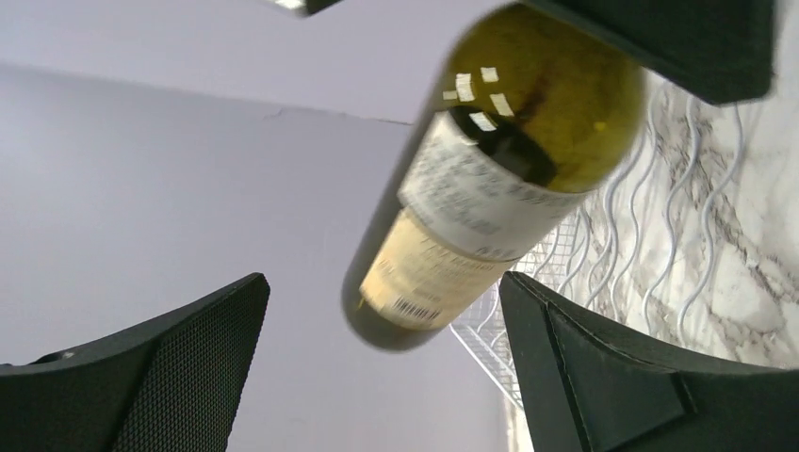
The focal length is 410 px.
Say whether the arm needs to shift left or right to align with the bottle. right
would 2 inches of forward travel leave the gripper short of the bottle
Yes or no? no
